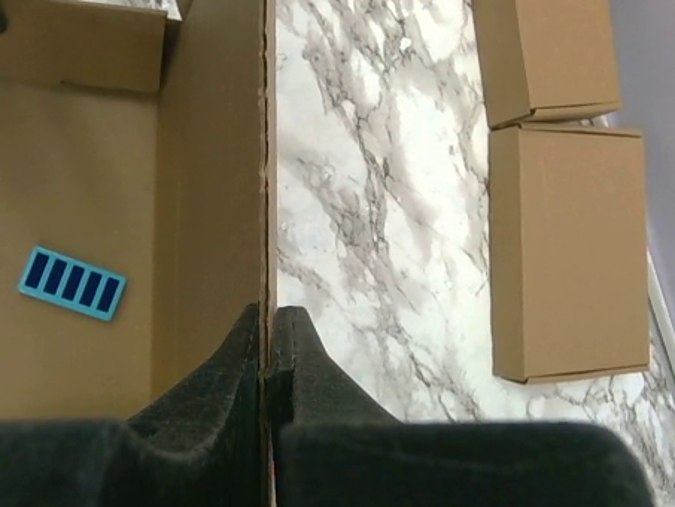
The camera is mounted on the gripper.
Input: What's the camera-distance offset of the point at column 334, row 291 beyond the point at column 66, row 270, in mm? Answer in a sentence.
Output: The difference in camera distance, the point at column 334, row 291 minus the point at column 66, row 270, is 87 millimetres.
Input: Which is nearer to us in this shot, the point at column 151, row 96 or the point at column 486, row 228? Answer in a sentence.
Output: Between the point at column 151, row 96 and the point at column 486, row 228, the lens is nearest to the point at column 151, row 96.
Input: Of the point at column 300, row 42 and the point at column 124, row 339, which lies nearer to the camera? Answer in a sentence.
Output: Of the point at column 300, row 42 and the point at column 124, row 339, the one in front from the camera's view is the point at column 124, row 339.
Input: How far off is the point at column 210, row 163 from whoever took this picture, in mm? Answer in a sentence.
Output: The depth of the point at column 210, row 163 is 209 millimetres.
